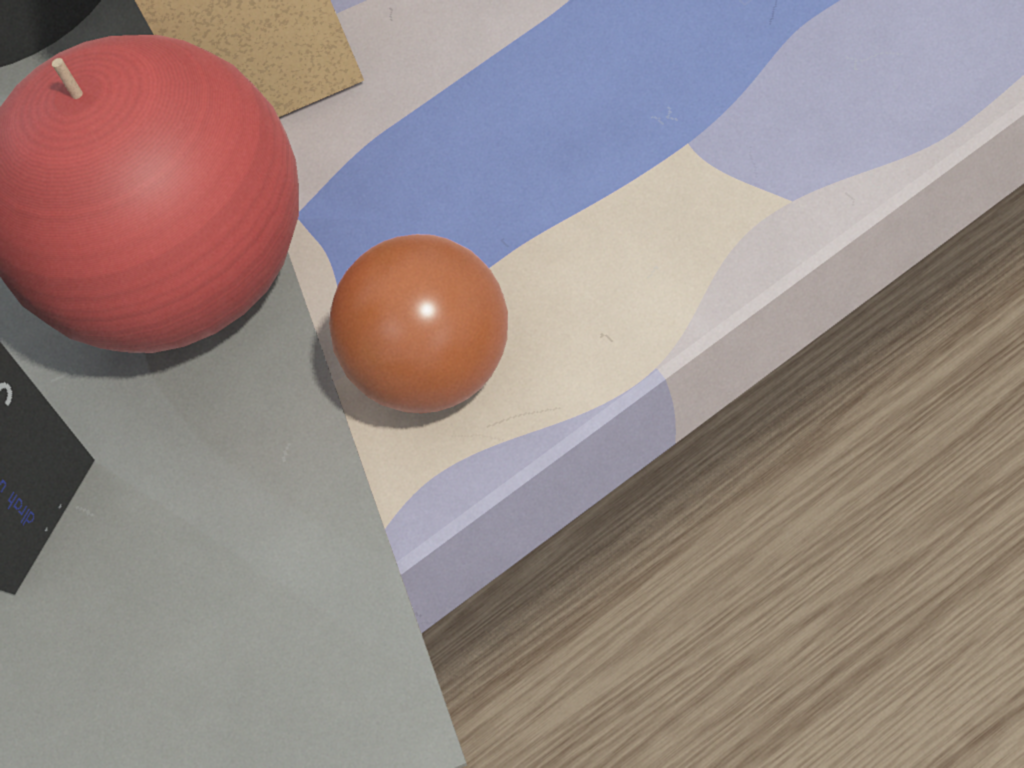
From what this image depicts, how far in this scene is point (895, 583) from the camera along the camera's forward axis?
3.569 feet

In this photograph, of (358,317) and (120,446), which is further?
(120,446)

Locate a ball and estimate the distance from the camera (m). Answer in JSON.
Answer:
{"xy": [418, 323], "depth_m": 0.389}

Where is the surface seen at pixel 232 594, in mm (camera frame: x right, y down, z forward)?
(-61, 46, 403)

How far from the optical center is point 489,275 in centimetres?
40.2

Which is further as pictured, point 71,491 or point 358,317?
point 71,491

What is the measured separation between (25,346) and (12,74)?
100mm

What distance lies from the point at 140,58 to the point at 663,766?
733mm

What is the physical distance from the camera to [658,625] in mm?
1109

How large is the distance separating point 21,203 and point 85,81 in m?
0.031

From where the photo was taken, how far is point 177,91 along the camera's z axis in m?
0.403

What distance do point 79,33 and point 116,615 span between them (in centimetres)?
19.3

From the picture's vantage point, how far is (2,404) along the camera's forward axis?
398 mm

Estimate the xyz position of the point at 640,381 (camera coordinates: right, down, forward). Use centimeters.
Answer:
(2.9, -0.1, 41.0)

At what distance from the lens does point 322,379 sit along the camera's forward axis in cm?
43.1

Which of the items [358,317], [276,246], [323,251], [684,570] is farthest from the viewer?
[684,570]

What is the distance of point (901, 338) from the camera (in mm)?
1183

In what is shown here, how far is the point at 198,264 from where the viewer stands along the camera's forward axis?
40.4cm
